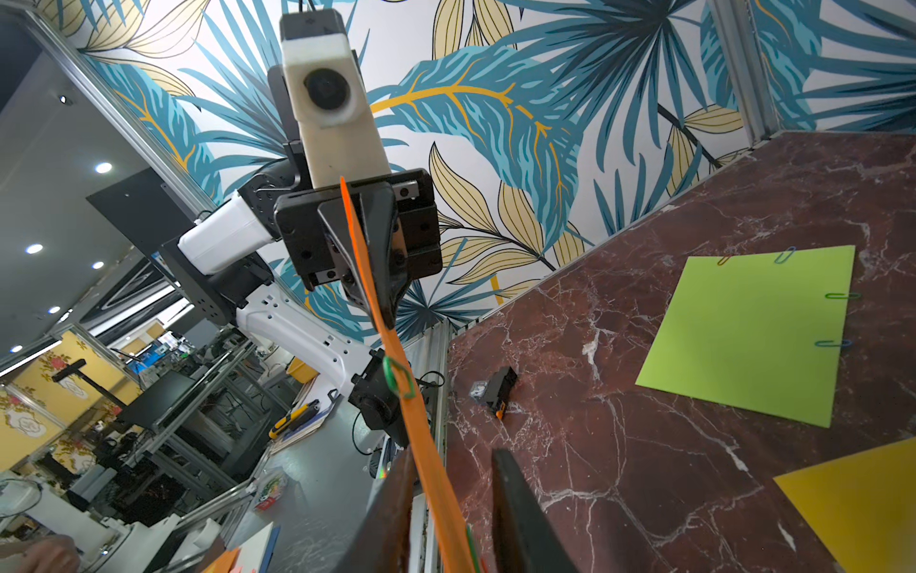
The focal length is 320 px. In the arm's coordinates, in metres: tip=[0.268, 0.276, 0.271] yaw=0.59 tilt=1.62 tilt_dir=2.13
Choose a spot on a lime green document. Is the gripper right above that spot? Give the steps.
Lime green document: at (753, 332)
Where the gripper would land: below the picture
Gap right in the picture: about 0.217 m
Gap up in the picture: about 0.224 m
Picture right, in the arm's axes = (cos(yaw), sin(yaw)) = (cos(0.59), sin(0.59)) = (0.831, 0.556)
Picture up, in the arm's axes = (-sin(yaw), cos(yaw)) = (-0.556, 0.831)
Move = gap right * picture right + gap up * picture up = 0.217 * (0.831, 0.556) + 0.224 * (-0.556, 0.831) = (0.056, 0.307) m
Target = tip + move = (0.268, 0.276) + (0.056, 0.307) = (0.324, 0.583) m
Length of the move = sqrt(0.056^2 + 0.307^2) = 0.312 m
Lined up (within 0.02 m)? 0.312 >= 0.02, so no
